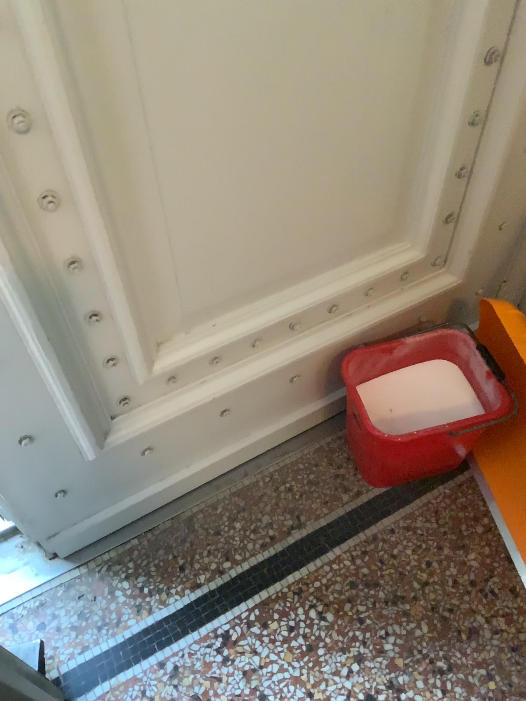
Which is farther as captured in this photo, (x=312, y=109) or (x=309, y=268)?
(x=309, y=268)

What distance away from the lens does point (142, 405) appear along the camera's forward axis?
1073 millimetres

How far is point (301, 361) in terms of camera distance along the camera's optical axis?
1.23 metres

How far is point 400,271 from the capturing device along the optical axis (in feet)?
3.96

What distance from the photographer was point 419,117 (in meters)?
0.95

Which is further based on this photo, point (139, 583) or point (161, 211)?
point (139, 583)

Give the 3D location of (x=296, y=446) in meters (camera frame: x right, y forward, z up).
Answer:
(0.08, 1.39, -0.25)

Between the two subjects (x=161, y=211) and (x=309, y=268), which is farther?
(x=309, y=268)

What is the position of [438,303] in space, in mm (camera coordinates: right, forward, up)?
(420, 1386, 93)

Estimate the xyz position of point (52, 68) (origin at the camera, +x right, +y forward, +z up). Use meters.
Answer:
(-0.22, 0.60, 0.28)

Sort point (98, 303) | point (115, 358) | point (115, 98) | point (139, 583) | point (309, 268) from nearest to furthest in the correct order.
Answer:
1. point (115, 98)
2. point (98, 303)
3. point (115, 358)
4. point (309, 268)
5. point (139, 583)

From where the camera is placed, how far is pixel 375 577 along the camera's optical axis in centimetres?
119

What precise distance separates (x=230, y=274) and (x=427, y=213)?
41 centimetres

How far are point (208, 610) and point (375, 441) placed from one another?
0.48 meters

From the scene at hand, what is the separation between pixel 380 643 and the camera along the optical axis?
3.66ft

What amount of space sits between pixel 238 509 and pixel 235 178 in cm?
77

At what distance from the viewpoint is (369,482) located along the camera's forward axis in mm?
1292

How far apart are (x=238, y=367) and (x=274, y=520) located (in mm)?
383

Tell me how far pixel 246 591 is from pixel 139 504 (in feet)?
0.96

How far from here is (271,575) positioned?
1.21 meters

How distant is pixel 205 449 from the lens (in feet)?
4.17

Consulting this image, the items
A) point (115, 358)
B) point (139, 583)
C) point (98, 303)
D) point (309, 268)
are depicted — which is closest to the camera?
point (98, 303)

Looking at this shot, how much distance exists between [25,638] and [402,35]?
3.98ft
